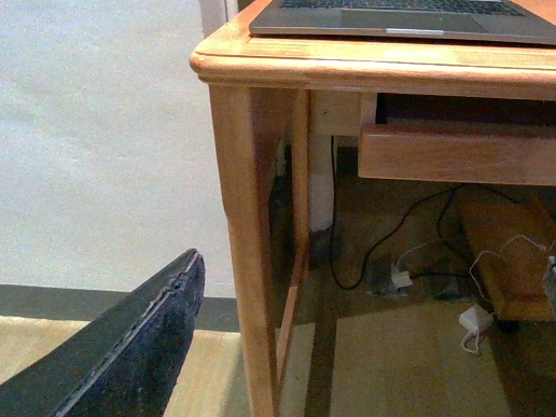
how far till the fingertips are even with the desk leg at [245, 236]
a. 6.3 cm
b. 28.7 cm
c. 13.5 cm
d. 3.0 cm
b
Say whether the desk leg at [245, 236] is left of the gripper.
a. Yes
b. No
a
